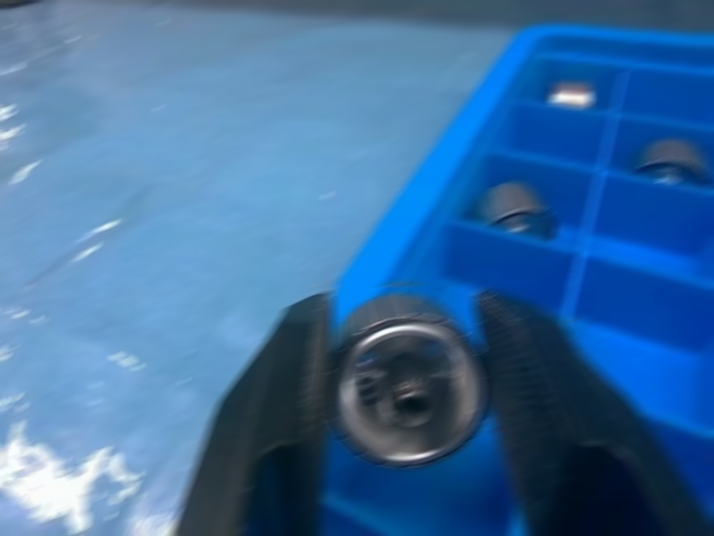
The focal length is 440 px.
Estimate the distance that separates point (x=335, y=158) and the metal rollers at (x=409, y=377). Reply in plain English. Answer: About 9.5 in.
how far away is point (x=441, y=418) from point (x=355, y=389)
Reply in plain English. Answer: I'd say 0.8 in.
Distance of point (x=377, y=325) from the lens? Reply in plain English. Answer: Maybe 3.5 in.
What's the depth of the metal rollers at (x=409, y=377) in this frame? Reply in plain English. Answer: Its depth is about 3.5 in.
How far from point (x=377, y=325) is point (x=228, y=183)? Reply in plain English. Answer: Just about 9.3 in.
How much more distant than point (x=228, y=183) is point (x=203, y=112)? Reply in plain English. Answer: By about 2.9 in.
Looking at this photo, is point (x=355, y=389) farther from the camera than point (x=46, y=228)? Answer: no
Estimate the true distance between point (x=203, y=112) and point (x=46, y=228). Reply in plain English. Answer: I'd say 6.2 in.
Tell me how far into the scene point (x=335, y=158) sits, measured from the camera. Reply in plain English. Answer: The depth is 12.0 in.
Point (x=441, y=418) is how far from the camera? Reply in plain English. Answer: The camera is 3.7 in from point (x=441, y=418).
